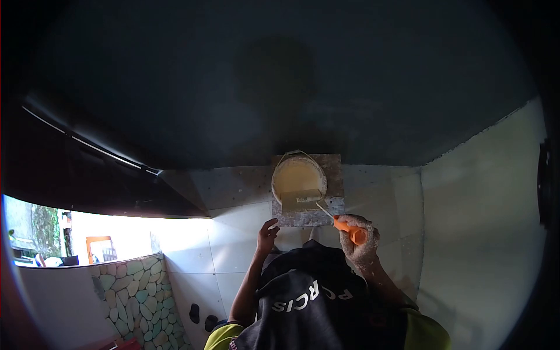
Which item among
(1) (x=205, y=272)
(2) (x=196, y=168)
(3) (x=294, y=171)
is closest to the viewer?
(3) (x=294, y=171)

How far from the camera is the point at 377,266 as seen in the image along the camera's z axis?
322 millimetres

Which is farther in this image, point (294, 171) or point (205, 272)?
point (205, 272)

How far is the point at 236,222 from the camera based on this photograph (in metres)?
1.472

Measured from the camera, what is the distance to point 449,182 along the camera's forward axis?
1.463 m

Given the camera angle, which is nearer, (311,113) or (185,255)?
(311,113)

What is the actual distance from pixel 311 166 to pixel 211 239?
42.85 inches

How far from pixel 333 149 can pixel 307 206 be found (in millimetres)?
503

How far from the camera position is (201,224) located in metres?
1.501

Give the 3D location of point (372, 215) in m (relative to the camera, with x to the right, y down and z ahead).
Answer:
(0.877, 0.284, 1.446)

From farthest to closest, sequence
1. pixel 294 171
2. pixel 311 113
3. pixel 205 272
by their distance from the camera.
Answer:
pixel 205 272, pixel 294 171, pixel 311 113

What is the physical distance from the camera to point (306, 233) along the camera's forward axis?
143.7 cm

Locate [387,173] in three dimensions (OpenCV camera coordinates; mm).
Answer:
(1113, -108, 1543)

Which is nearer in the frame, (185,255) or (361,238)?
(361,238)

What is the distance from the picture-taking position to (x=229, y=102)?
3.025ft

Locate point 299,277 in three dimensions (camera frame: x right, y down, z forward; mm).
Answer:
(54, 219, 378)

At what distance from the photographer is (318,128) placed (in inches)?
36.46

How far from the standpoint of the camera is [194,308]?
1.298 meters

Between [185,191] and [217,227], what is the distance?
1.653 feet

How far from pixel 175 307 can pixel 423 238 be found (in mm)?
2615

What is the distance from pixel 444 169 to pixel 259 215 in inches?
92.43

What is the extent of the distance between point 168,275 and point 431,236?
2813 mm

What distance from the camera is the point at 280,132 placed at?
1035 mm
